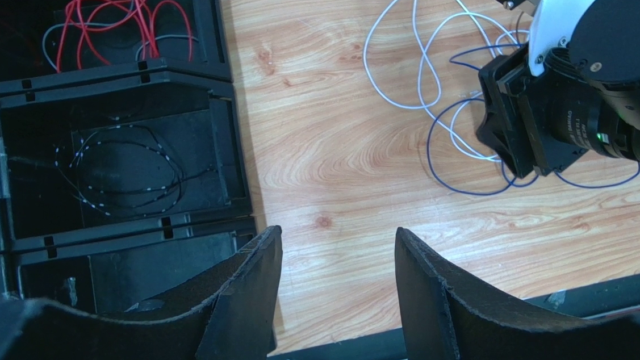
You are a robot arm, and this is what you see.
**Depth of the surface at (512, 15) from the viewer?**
14.5 in or so.

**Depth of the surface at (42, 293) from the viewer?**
11.9 in or so.

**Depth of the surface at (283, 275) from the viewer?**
14.1 in or so.

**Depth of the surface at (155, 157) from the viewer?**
14.4 in or so.

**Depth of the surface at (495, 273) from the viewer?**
13.8 in or so.

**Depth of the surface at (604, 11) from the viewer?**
6.0 in or so.

